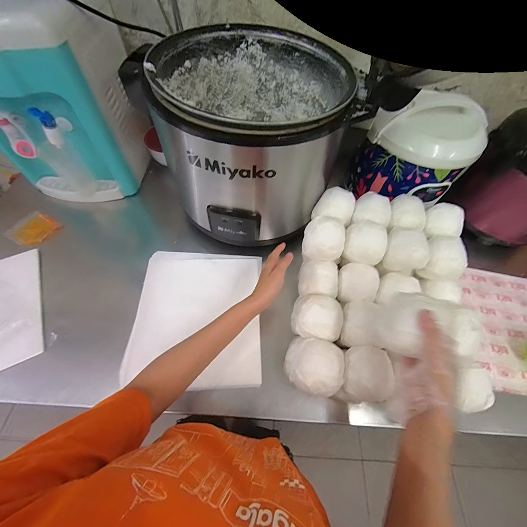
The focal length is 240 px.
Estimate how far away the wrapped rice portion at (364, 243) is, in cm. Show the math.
Edge pixels: (344, 243), (387, 243)
Real size ≈ 8.5 cm
Size in the image = 387 − 344 = 43 px
Distance from the camera = focal length × real size ÷ size in the image = 240 × 8.5 ÷ 43 = 47.4 cm
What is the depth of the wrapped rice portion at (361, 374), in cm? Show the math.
Edge pixels: (336, 394), (392, 394)
Real size ≈ 9.2 cm
Size in the image = 392 − 336 = 56 px
Distance from the camera = focal length × real size ÷ size in the image = 240 × 9.2 ÷ 56 = 39.4 cm
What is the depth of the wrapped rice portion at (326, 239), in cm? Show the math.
Edge pixels: (323, 216), (323, 261)
Real size ≈ 8.8 cm
Size in the image = 261 − 216 = 45 px
Distance from the camera = focal length × real size ÷ size in the image = 240 × 8.8 ÷ 45 = 46.9 cm
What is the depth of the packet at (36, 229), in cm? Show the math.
Edge pixels: (5, 234), (61, 225)
Real size ≈ 13.8 cm
Size in the image = √((61 − 5)² + (234 − 225)²) = 57 px
Distance from the camera = focal length × real size ÷ size in the image = 240 × 13.8 ÷ 57 = 58.1 cm
